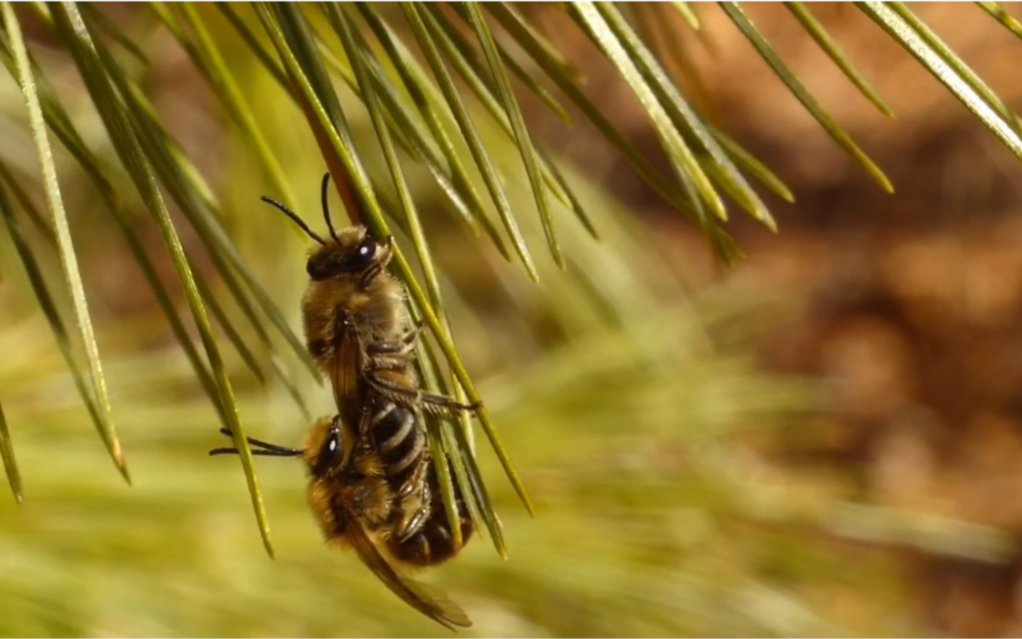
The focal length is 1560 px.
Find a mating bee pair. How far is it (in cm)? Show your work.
Location: (372, 419)
Opposite edges: (323, 177), (421, 611)
Size in the image = sqrt((421 - 323)^2 + (611 - 177)^2) = 445 px
Real size: about 1.7 cm
Distance = focal length * real size / size in the image = 1560 * 1.7 / 445 = 6.0 cm
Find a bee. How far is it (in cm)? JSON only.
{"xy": [382, 500], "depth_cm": 6.1}
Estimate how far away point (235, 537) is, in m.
0.076
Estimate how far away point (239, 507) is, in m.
0.079
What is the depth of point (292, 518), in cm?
8.2
